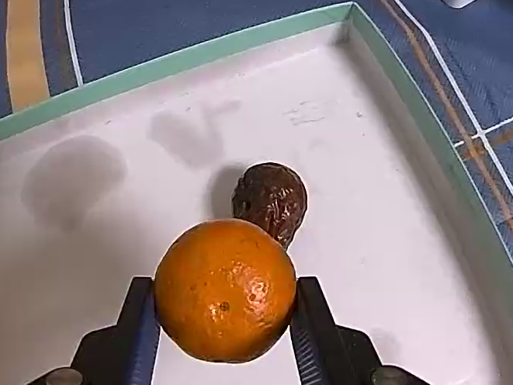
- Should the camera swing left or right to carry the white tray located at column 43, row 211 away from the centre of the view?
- Right
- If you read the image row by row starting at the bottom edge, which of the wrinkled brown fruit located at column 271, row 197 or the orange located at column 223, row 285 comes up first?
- The orange
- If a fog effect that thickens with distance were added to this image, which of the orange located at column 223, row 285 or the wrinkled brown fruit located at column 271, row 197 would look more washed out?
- The wrinkled brown fruit
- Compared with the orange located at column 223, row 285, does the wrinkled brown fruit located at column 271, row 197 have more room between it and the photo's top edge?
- No
